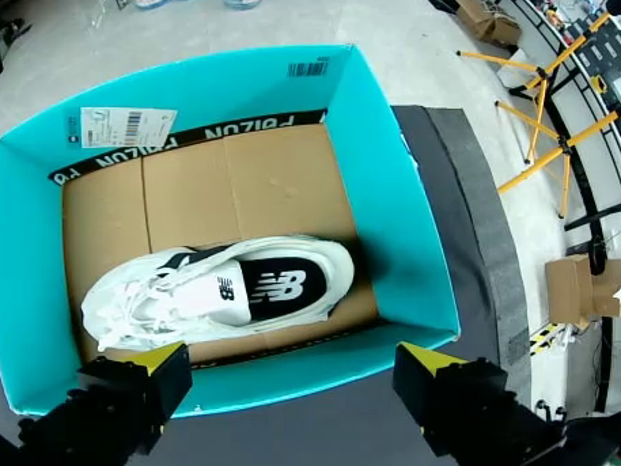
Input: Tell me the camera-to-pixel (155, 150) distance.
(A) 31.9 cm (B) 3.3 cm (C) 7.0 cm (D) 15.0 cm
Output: (A) 31.9 cm
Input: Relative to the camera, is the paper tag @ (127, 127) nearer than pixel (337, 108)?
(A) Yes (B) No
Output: (A) Yes
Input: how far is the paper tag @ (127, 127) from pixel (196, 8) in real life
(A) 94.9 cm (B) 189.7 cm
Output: (B) 189.7 cm
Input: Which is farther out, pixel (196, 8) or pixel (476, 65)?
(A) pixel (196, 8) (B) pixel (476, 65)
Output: (B) pixel (476, 65)
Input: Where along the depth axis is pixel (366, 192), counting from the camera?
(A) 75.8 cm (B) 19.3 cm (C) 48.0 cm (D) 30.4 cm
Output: (D) 30.4 cm
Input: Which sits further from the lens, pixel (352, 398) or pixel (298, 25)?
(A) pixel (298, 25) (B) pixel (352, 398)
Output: (A) pixel (298, 25)
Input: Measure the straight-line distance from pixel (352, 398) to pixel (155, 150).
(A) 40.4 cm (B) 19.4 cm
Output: (A) 40.4 cm
